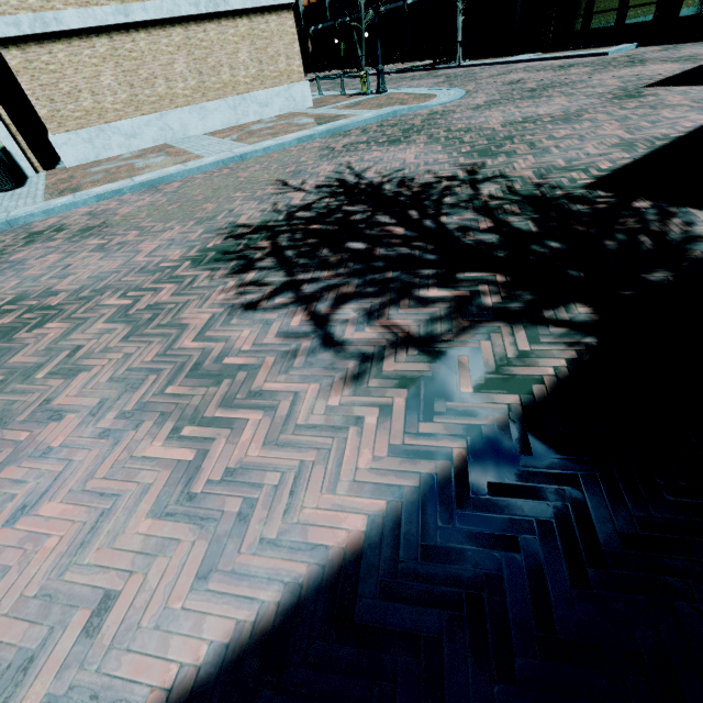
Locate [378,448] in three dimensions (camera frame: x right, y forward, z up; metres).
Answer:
(0.16, 2.03, -0.56)

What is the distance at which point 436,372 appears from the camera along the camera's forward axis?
95.3 inches

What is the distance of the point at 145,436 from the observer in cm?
235

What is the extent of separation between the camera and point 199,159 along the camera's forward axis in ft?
29.4

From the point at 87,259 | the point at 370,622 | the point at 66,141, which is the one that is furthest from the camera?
the point at 66,141

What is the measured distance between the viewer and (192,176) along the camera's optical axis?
8.27 metres

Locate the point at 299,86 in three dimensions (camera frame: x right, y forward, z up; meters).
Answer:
(-2.09, 14.09, 10.63)

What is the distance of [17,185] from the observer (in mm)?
9406

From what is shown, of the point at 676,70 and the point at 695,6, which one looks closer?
the point at 676,70

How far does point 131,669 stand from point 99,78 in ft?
50.0

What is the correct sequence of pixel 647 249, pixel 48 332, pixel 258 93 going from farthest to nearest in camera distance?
pixel 258 93 → pixel 48 332 → pixel 647 249

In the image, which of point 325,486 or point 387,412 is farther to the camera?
point 387,412

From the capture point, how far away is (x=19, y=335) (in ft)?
12.0

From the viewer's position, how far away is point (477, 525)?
165cm

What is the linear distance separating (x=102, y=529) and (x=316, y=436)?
4.07 ft

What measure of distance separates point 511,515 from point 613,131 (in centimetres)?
757

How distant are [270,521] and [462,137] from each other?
27.0 ft

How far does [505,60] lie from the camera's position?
1772 cm

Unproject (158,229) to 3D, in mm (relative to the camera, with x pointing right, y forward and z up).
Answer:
(-3096, 5645, 1967)

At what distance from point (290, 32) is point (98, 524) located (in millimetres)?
17110

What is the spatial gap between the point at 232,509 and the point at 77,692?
2.74 feet

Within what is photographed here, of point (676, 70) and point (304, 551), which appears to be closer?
point (304, 551)

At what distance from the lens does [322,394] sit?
2412 millimetres
